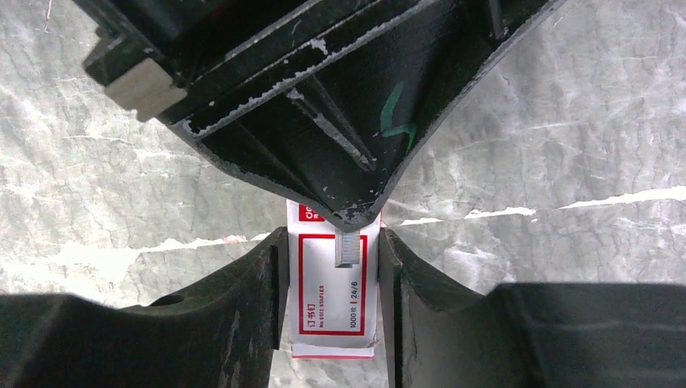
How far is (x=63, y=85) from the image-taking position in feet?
0.467

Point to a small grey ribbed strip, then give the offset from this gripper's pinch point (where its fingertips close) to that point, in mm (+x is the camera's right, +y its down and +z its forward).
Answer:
(346, 251), offset (5, 5, -12)

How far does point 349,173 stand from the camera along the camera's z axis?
0.097 m

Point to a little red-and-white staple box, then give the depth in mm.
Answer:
(330,310), 142 mm

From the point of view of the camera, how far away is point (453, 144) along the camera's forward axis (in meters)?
0.147

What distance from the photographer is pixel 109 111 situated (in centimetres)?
14.4

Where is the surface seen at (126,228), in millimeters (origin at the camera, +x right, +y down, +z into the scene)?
(-98, 16, 153)

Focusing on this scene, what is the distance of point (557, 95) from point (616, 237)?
6.9 centimetres

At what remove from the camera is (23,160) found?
14.7 centimetres

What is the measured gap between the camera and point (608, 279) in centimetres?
15.8

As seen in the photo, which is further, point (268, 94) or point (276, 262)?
point (276, 262)

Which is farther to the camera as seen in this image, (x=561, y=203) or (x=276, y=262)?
(x=561, y=203)

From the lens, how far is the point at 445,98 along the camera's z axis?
81 mm

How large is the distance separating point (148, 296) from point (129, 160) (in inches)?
2.43

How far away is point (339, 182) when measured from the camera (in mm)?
99

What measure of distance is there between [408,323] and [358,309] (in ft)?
0.258

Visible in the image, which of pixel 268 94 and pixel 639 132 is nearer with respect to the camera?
pixel 268 94

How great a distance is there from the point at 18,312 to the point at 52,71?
0.153 metres

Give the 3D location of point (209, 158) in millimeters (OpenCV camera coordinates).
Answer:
(-29, -7, 72)
